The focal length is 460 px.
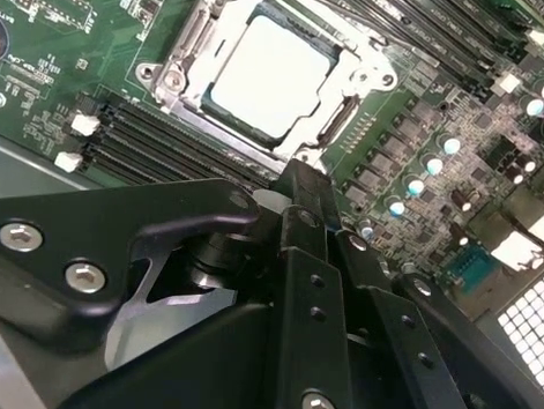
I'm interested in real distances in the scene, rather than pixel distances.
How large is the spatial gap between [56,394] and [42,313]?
0.45 inches

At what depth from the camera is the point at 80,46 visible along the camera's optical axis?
20.0cm

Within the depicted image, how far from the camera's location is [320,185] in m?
0.153

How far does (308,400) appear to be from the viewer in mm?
64

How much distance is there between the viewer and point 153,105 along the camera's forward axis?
21.5 centimetres

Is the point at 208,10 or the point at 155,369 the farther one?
the point at 208,10

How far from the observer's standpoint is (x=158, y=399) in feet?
0.202

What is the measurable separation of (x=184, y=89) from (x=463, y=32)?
127 millimetres

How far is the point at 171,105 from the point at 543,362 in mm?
211

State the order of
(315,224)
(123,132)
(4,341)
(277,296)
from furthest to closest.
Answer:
(123,132), (315,224), (277,296), (4,341)

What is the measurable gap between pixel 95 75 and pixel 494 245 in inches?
8.31

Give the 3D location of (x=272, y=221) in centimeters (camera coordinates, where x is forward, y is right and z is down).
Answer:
(12.2, 0.0, 0.4)

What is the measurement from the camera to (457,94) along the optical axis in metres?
0.220

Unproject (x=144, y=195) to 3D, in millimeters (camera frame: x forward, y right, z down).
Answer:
(96, -27, -2)

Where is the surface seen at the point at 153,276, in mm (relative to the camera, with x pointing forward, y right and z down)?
(97, -25, 15)

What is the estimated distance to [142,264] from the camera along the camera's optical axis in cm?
9.4

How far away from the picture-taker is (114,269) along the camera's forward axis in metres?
0.074

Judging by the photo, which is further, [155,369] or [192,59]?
[192,59]

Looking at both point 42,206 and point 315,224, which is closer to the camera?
point 42,206

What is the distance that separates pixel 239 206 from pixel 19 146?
0.163 m

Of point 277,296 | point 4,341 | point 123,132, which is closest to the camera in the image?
point 4,341

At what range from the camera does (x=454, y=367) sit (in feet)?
0.327

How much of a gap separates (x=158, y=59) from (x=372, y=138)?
4.26 inches
